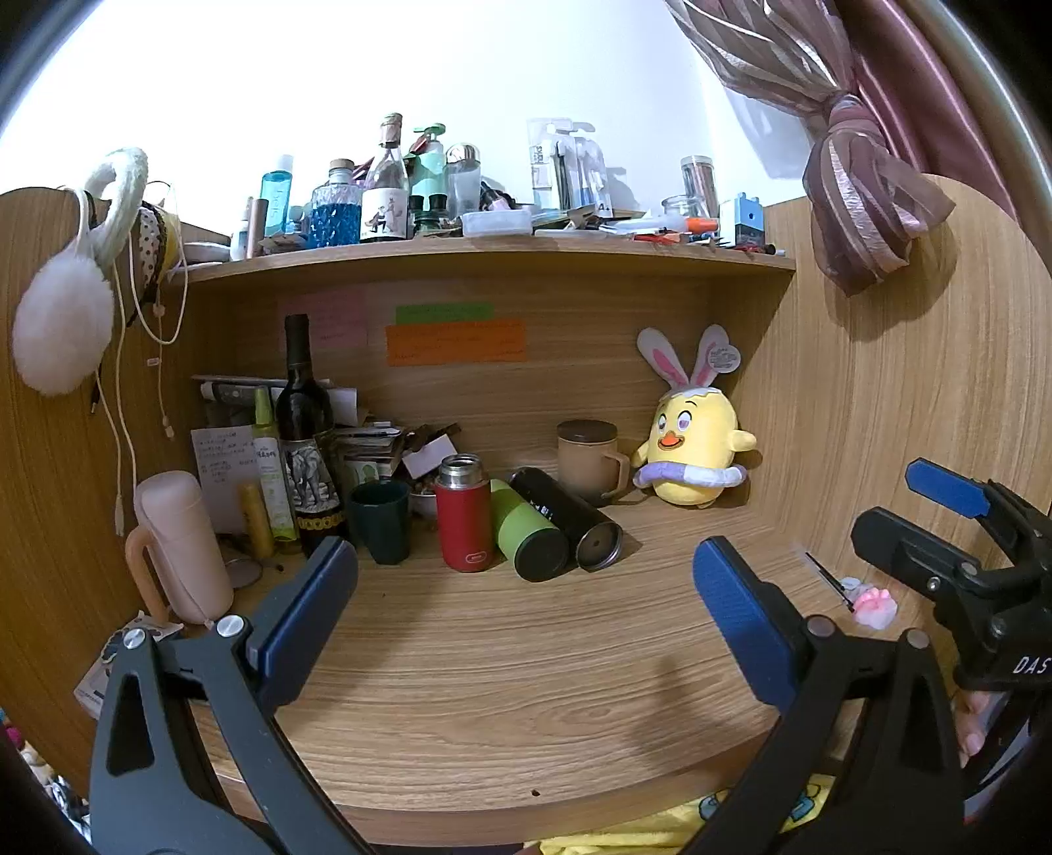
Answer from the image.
the depth at the red flask near <464, 513> in centimetres? Format: JSON -> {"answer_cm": 42.0}
which one is more distant the wine bottle near <304, 435> or the lidded brown mug near <587, 461>
Format: JSON -> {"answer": "lidded brown mug"}
What's your best estimate of how long the red flask near <464, 513> is in centimetres? Format: JSON -> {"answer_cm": 13.6}
The red flask near <464, 513> less wide than 8 centimetres? Format: JSON -> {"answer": true}
distance from camera to the dark green cup near <382, 521> in centimetres? Format: JSON -> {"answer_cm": 42.2}
I'd like the distance from the camera to the cluttered shelf near <500, 254>. In centimetres, please. Format: JSON -> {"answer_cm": 37.7}
The yellow plush chick near <694, 454> and the wooden desk near <500, 665>: which of them is farther from the lens? Format: JSON -> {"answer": "yellow plush chick"}
